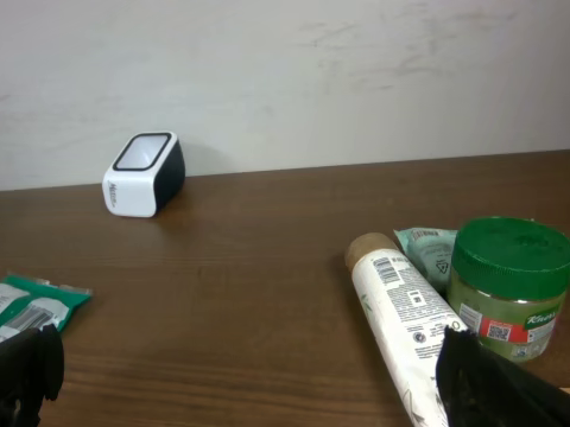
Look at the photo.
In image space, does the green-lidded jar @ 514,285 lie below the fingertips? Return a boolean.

false

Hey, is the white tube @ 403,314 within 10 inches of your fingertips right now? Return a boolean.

true

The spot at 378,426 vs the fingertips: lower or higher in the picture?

lower

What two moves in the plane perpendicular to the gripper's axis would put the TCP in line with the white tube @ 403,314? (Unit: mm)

right by 109 millimetres, down by 98 millimetres

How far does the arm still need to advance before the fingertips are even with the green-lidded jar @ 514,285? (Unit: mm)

about 123 millimetres

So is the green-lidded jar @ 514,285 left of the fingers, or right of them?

right

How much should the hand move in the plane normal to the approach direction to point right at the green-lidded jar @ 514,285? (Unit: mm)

right by 168 millimetres, down by 67 millimetres

